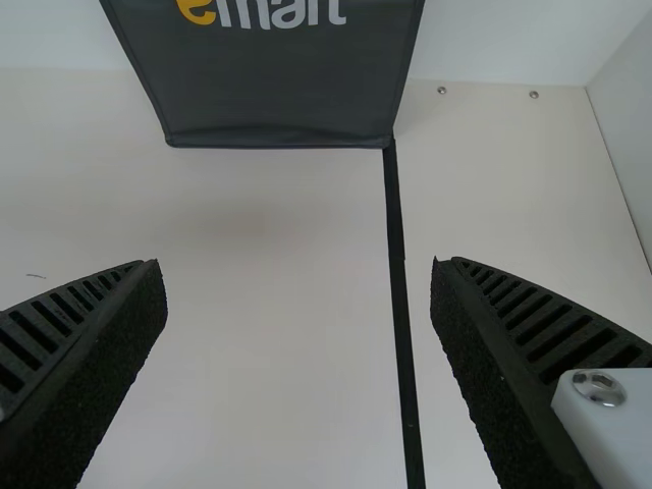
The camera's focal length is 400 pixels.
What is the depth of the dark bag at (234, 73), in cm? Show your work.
Physical span ≈ 28.9 cm
Edges: (138, 73), (405, 73)
Span in pixels = 405 - 138 = 267 px
Depth = focal length · physical span / span in pixels = 400 · 28.9 / 267 = 43.3 cm
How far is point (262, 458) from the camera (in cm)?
37.7
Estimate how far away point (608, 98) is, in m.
0.56
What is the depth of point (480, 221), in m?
0.50
